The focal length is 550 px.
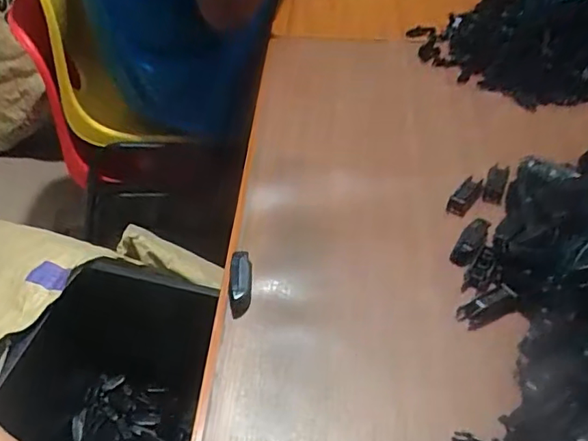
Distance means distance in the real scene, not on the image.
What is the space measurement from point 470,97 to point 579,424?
0.504 meters

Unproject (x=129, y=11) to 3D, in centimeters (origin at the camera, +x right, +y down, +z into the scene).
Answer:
(-25.8, -31.9, 85.2)

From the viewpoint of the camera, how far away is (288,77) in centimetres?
77.7

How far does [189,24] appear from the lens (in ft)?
2.843

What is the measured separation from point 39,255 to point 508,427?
2.577ft

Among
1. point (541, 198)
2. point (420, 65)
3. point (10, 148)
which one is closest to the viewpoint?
point (541, 198)

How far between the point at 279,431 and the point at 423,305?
0.174 meters

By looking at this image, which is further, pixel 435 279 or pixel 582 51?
pixel 582 51

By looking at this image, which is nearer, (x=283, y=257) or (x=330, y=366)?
(x=330, y=366)

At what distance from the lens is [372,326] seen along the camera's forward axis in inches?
17.72

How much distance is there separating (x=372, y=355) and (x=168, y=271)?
2.092 feet

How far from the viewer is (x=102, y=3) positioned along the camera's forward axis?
861 mm

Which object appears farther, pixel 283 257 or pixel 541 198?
pixel 541 198

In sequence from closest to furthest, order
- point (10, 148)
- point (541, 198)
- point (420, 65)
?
point (541, 198) < point (420, 65) < point (10, 148)

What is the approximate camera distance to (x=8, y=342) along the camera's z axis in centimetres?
69.5

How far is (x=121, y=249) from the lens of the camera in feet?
3.374

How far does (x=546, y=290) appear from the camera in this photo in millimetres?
474

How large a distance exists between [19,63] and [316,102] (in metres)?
0.986

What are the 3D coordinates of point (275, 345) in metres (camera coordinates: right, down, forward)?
(-0.016, 0.100, 0.430)

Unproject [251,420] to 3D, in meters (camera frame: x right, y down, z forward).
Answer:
(-0.031, 0.142, 0.374)

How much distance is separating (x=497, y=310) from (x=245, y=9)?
1.936ft

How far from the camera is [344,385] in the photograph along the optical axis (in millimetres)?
406

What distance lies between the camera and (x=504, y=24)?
0.866 m
